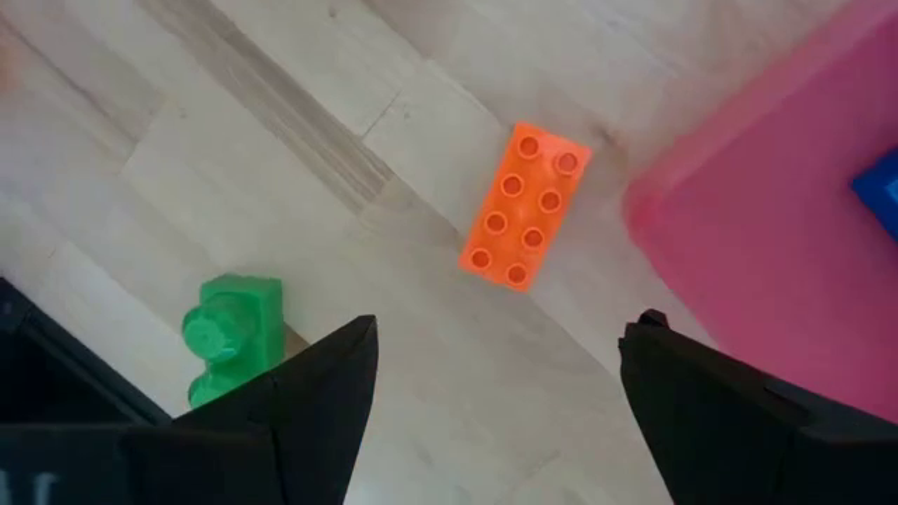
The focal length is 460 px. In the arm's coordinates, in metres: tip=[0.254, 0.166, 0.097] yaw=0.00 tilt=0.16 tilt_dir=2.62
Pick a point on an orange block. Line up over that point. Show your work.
Orange block: pixel (543, 162)
Spot straight below the gripper: (502, 246)
Error right in the image ≈ 0.014 m
Error up in the image ≈ 0.033 m
Image right, in the arm's axes = (cos(yaw), sin(yaw)) = (cos(0.00), sin(0.00)) = (1.000, 0.000)
Image up, in the arm's axes = (-sin(yaw), cos(yaw)) = (0.000, 1.000)
Move = error right × image right + error up × image up = 0.014 × (1.000, 0.000) + 0.033 × (0.000, 1.000) = (0.014, 0.033) m
Goal = tip + move = (0.254, 0.166) + (0.014, 0.033) = (0.268, 0.199) m
Length of the move = √(0.014² + 0.033²) = 0.036 m
Lined up before moving (within 0.02 m)? 0.036 ≥ 0.02, so no
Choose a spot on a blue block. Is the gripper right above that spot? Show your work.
Blue block: pixel (874, 184)
Spot straight below the gripper: (502, 246)
Error right in the image ≈ 0.140 m
Error up in the image ≈ 0.027 m
Image right, in the arm's axes = (cos(yaw), sin(yaw)) = (cos(0.00), sin(0.00)) = (1.000, 0.000)
Image up, in the arm's axes = (-sin(yaw), cos(yaw)) = (0.000, 1.000)
Move = error right × image right + error up × image up = 0.140 × (1.000, 0.000) + 0.027 × (0.000, 1.000) = (0.140, 0.027) m
Goal = tip + move = (0.254, 0.166) + (0.140, 0.027) = (0.394, 0.193) m
Length of the move = √(0.140² + 0.027²) = 0.143 m
Lined up (within 0.02 m)? 0.143 ≥ 0.02, so no
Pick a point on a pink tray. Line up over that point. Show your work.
Pink tray: pixel (759, 236)
Spot straight below the gripper: (502, 246)
Error right in the image ≈ 0.108 m
Error up in the image ≈ 0.003 m
Image right, in the arm's axes = (cos(yaw), sin(yaw)) = (cos(0.00), sin(0.00)) = (1.000, 0.000)
Image up, in the arm's axes = (-sin(yaw), cos(yaw)) = (0.000, 1.000)
Move = error right × image right + error up × image up = 0.108 × (1.000, 0.000) + 0.003 × (0.000, 1.000) = (0.108, 0.003) m
Goal = tip + move = (0.254, 0.166) + (0.108, 0.003) = (0.362, 0.169) m
Length of the move = √(0.108² + 0.003²) = 0.108 m
Lined up before moving (within 0.02 m)? 0.108 ≥ 0.02, so no
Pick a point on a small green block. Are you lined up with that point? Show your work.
Small green block: pixel (232, 328)
Spot straight below the gripper: (502, 246)
Error right in the image ≈ -0.113 m
Error up in the image ≈ -0.038 m
Image right, in the arm's axes = (cos(yaw), sin(yaw)) = (cos(0.00), sin(0.00)) = (1.000, 0.000)
Image up, in the arm's axes = (-sin(yaw), cos(yaw)) = (0.000, 1.000)
Move = error right × image right + error up × image up = -0.113 × (1.000, 0.000) + (-0.038) × (0.000, 1.000) = (-0.113, -0.038) m
Goal = tip + move = (0.254, 0.166) + (-0.113, -0.038) = (0.141, 0.128) m
Length of the move = √((-0.113)² + (-0.038)²) = 0.119 m
Lined up (within 0.02 m)? 0.119 ≥ 0.02, so no
